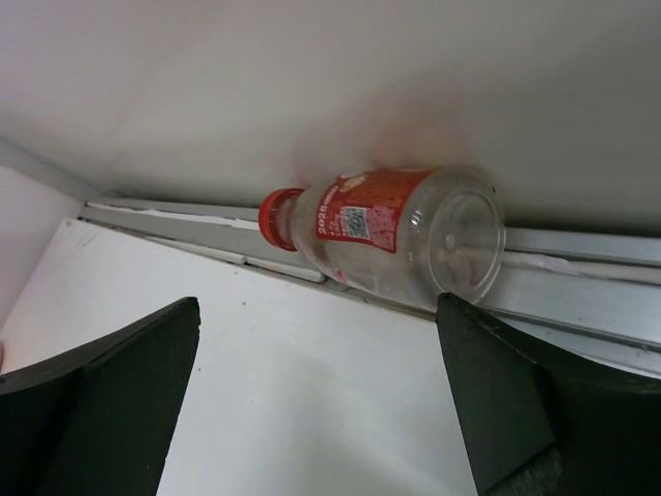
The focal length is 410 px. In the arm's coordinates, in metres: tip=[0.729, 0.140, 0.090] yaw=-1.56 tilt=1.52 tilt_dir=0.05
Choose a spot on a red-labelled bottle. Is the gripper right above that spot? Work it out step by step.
Red-labelled bottle: at (407, 237)
Where the gripper would land: (387, 346)
Gap right in the picture ≈ 0.036 m
Gap up in the picture ≈ 0.017 m
Picture right, in the arm's axes = (cos(yaw), sin(yaw)) = (cos(-1.56), sin(-1.56)) = (0.011, -1.000)
Picture up, in the arm's axes = (-sin(yaw), cos(yaw)) = (1.000, 0.011)
Move = gap right · picture right + gap up · picture up = 0.036 · (0.011, -1.000) + 0.017 · (1.000, 0.011) = (0.017, -0.036) m
Target = tip + move = (0.729, 0.140) + (0.017, -0.036) = (0.746, 0.104) m
Distance to move = √(0.017² + (-0.036)²) = 0.040 m
Lined up (within 0.02 m)? 0.040 ≥ 0.02, so no
